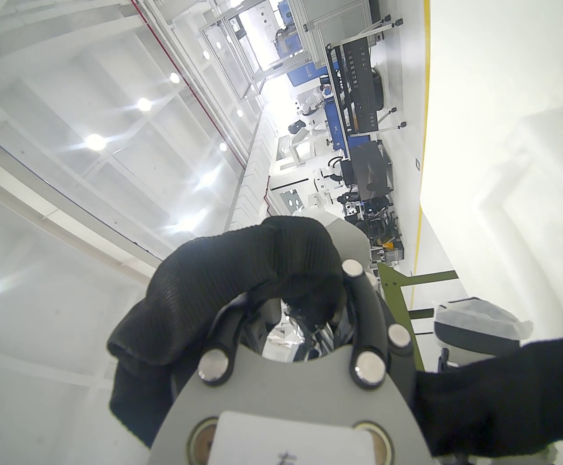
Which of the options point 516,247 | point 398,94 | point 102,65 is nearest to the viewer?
point 516,247

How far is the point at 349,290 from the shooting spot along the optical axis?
87mm

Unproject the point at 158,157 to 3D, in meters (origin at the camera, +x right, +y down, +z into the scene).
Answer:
(-2.113, -1.318, 3.598)

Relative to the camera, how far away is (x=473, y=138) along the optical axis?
0.993 ft

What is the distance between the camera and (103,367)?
2.711 m

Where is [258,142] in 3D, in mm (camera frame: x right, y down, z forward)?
(-529, -2358, 5365)

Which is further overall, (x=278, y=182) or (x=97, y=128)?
(x=278, y=182)

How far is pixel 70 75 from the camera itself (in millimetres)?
2570

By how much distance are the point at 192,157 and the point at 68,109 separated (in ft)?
6.290

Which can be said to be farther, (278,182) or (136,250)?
(278,182)

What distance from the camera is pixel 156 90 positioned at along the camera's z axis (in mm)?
3641

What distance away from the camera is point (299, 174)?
17.527 feet

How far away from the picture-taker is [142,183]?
3323 mm

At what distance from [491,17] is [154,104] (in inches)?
184.23

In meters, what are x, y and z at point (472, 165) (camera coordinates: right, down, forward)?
(0.322, -0.112, 0.326)

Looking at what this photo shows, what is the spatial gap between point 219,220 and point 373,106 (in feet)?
11.183

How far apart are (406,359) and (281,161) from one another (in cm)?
604.4

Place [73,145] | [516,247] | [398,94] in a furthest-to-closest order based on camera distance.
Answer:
1. [73,145]
2. [398,94]
3. [516,247]

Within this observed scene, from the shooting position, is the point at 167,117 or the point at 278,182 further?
the point at 278,182

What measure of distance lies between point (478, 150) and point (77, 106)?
13.837 feet

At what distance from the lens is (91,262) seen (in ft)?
8.972

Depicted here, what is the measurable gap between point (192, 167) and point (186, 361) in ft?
14.962

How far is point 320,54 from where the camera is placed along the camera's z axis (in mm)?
2397
